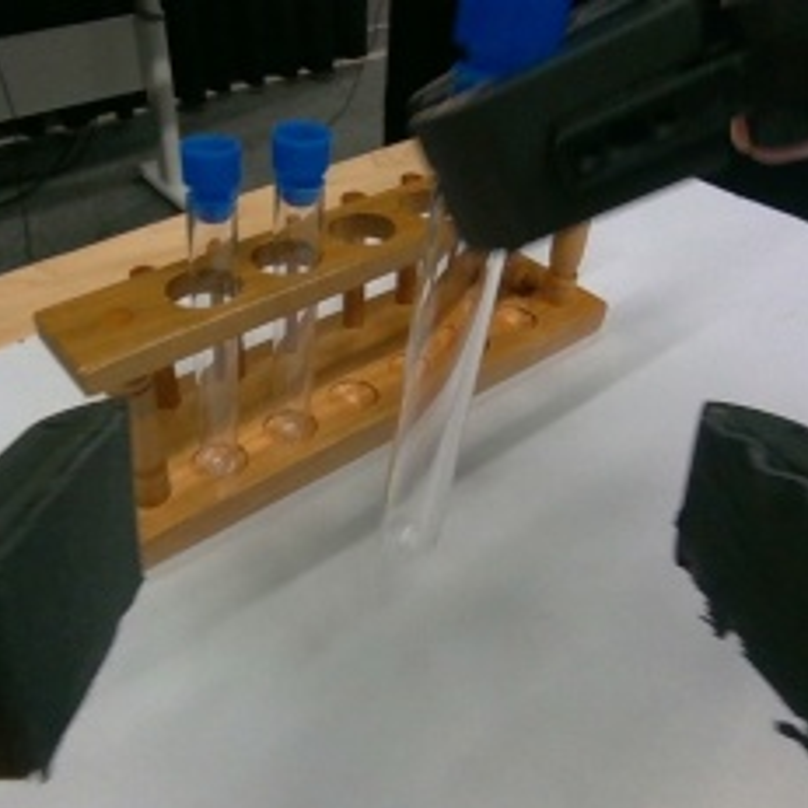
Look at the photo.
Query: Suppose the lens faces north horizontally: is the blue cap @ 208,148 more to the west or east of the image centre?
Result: West
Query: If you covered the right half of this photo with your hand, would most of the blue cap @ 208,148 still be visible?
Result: Yes
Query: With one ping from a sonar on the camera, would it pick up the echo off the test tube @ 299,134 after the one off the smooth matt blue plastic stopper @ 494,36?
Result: Yes
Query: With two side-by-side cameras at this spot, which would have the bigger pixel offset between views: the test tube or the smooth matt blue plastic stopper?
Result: The smooth matt blue plastic stopper
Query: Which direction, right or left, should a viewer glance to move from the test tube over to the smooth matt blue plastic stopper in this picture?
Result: Right
